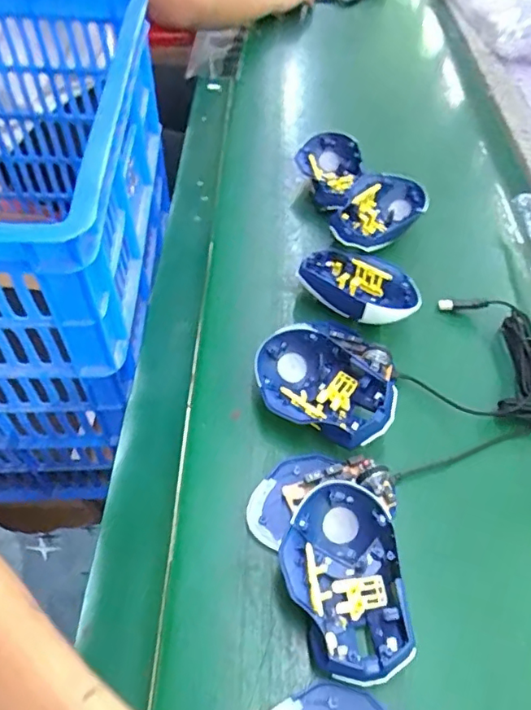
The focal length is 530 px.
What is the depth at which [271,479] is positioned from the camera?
1.325ft

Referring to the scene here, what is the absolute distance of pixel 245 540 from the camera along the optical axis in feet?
1.227

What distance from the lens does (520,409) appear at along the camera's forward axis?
0.434 metres

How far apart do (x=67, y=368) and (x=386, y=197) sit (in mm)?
386

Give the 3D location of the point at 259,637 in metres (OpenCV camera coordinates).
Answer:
(-0.004, 0.184, 0.334)

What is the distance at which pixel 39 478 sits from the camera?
64.0cm

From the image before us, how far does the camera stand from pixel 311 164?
0.633 meters

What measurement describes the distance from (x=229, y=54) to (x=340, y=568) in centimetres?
80.7

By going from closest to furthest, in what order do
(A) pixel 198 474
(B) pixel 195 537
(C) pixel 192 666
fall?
(C) pixel 192 666 < (B) pixel 195 537 < (A) pixel 198 474

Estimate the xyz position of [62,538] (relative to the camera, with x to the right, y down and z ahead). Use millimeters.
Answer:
(-183, 167, 481)

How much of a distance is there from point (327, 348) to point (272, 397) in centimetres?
6.2

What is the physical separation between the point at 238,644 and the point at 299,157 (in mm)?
519

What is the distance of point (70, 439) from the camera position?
1.879ft

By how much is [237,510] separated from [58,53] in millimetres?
612

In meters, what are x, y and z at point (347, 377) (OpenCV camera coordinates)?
(0.068, 0.019, 0.437)

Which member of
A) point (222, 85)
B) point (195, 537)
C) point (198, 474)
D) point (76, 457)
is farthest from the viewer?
point (222, 85)

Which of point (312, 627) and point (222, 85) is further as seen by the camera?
point (222, 85)

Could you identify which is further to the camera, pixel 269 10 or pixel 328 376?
pixel 269 10

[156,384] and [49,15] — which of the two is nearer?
[156,384]

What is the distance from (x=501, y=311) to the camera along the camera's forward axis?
510 millimetres

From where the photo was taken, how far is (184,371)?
0.475 m

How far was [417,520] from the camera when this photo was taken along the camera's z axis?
17.56 inches

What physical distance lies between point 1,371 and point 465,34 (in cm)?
97.2
